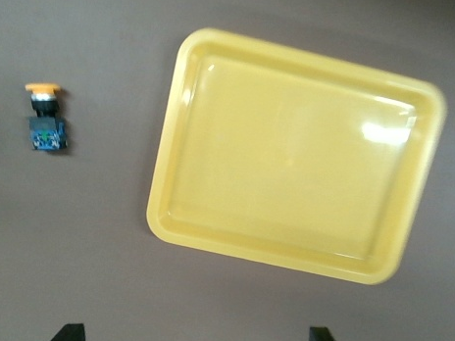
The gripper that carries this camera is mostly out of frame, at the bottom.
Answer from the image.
- To get the tool pointing straight at the shallow yellow plastic tray at (297,156), which way do I go and by how much?
- right by 10.7 cm, up by 7.3 cm
- please estimate depth for the shallow yellow plastic tray at (297,156)
- 49.5 cm
